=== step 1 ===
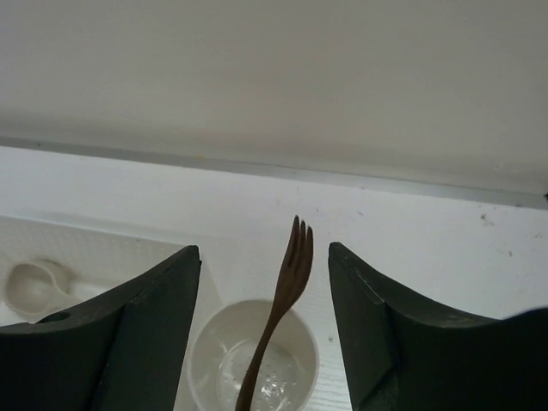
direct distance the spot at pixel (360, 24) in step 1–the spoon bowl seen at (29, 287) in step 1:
352 millimetres
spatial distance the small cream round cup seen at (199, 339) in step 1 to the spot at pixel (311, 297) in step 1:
128 millimetres
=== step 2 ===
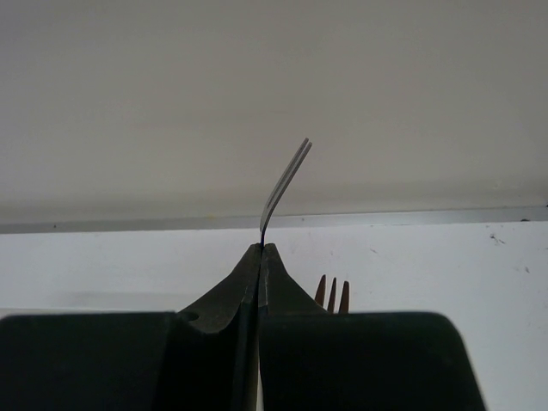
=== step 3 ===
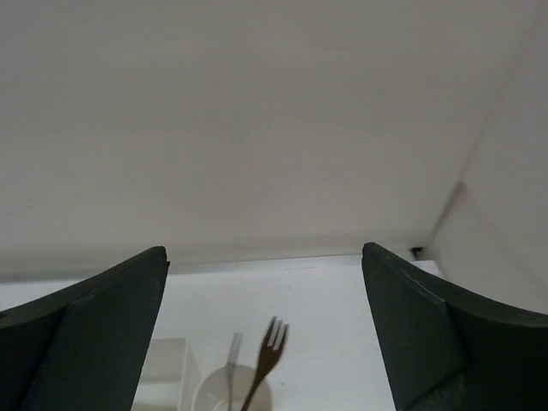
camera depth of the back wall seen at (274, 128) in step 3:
396 millimetres
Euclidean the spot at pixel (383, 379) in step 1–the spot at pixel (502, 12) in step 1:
295 millimetres
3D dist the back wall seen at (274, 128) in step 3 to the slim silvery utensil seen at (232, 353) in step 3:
279 millimetres
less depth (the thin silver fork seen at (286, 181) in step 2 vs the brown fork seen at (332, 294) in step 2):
The brown fork
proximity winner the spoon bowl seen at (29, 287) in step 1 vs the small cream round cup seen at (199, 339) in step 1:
The small cream round cup
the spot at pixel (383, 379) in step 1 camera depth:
74 millimetres
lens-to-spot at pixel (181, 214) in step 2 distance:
448 millimetres
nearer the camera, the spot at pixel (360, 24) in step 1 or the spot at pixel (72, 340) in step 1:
The spot at pixel (72, 340) in step 1
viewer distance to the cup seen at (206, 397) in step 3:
321 millimetres
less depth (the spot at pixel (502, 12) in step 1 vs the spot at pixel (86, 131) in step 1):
The spot at pixel (502, 12) in step 1
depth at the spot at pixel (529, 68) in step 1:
282 millimetres
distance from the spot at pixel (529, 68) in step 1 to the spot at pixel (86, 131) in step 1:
476 millimetres
